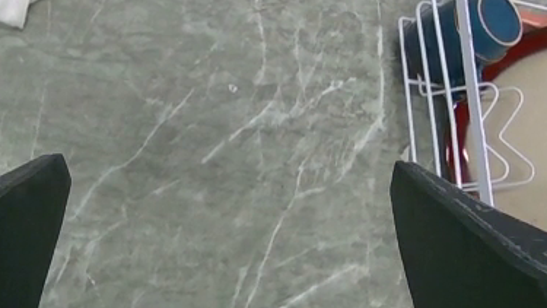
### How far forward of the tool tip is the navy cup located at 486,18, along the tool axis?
10.4 inches

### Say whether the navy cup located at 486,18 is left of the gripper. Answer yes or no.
No

